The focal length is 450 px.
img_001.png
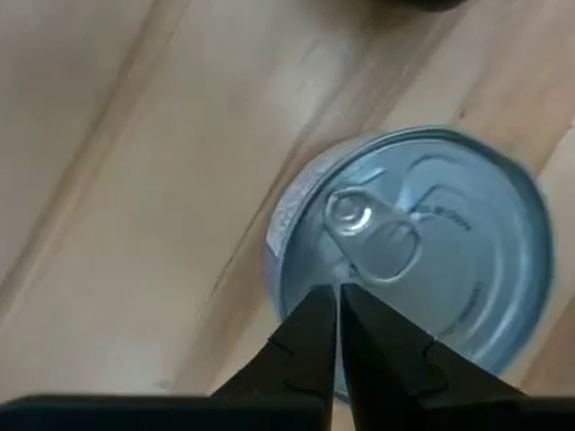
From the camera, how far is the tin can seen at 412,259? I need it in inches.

5.1 in.

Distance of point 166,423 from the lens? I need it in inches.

1.4 in.

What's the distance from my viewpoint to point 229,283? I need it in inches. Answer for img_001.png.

5.8 in.

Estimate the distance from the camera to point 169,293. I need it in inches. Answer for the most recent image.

5.7 in.

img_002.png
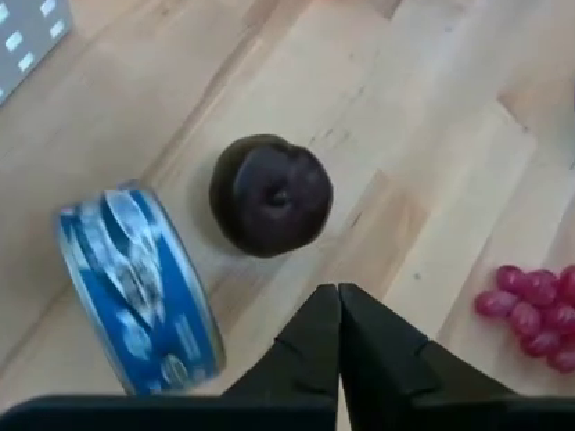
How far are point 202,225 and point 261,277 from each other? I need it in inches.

1.6 in.

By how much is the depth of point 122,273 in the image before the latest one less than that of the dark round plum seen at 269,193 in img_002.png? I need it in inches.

1.8 in.

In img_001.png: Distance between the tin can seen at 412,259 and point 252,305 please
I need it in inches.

2.2 in.

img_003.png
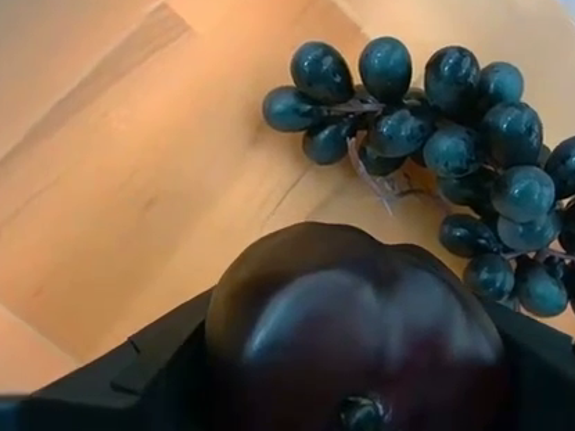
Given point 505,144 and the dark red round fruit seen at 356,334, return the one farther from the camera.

Point 505,144.

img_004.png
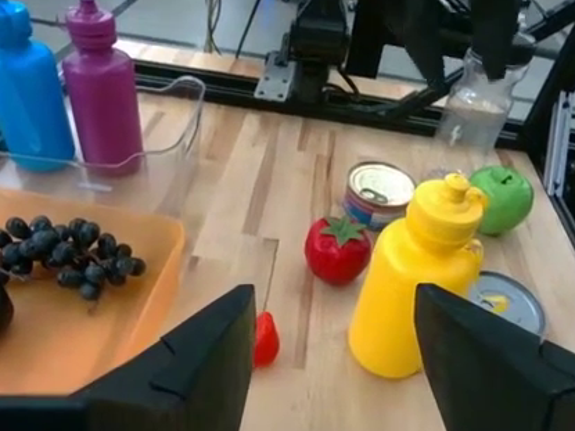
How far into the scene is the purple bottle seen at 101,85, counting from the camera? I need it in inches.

18.9 in.

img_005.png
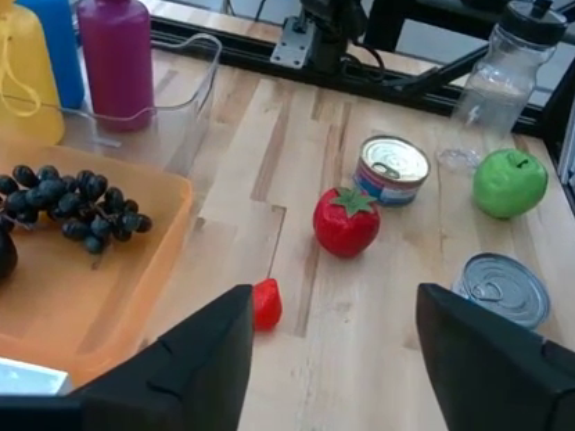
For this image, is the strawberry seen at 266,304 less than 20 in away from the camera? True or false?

True.

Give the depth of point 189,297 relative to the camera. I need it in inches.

15.8 in.

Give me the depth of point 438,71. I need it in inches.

26.1 in.

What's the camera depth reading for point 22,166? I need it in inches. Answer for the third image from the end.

6.0 in.

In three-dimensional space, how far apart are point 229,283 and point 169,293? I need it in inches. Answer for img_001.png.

0.8 in.

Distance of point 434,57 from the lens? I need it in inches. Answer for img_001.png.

5.8 in.

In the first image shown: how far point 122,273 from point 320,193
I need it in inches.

2.7 in.

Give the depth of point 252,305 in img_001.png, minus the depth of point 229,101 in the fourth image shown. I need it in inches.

-22.3 in.

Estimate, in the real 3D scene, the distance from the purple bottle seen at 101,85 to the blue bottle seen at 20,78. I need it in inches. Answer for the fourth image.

3.1 in.

